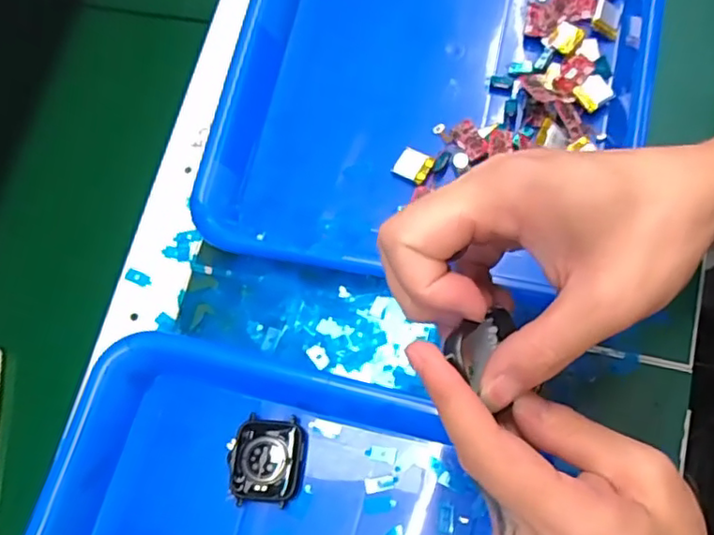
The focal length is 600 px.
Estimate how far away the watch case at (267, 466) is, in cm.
32.6
